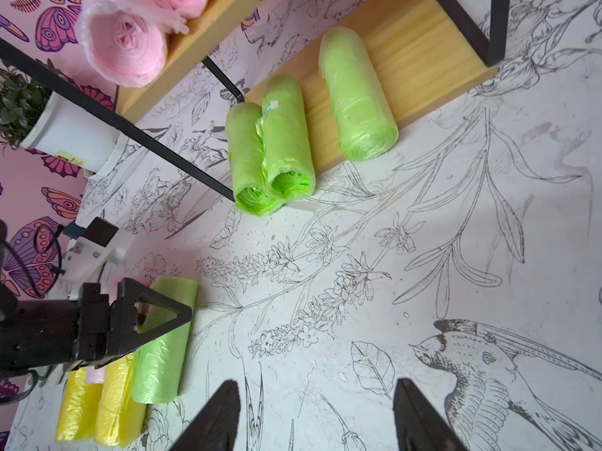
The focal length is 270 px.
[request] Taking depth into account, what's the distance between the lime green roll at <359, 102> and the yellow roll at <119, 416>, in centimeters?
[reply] approx. 41.7 cm
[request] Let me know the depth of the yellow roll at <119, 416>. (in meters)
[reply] approx. 0.321 m
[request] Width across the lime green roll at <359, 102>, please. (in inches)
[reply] approx. 2.0 in
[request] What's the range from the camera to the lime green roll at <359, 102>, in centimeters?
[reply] approx. 25.6 cm
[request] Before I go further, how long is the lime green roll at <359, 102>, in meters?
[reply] approx. 0.141 m
